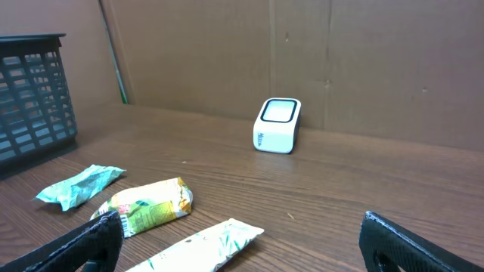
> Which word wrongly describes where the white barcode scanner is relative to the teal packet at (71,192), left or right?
left
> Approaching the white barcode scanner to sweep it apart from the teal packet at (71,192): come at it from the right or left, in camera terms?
left
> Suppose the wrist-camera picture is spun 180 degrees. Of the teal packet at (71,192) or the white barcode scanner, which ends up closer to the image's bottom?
the white barcode scanner
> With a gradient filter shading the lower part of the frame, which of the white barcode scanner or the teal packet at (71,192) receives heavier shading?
the teal packet
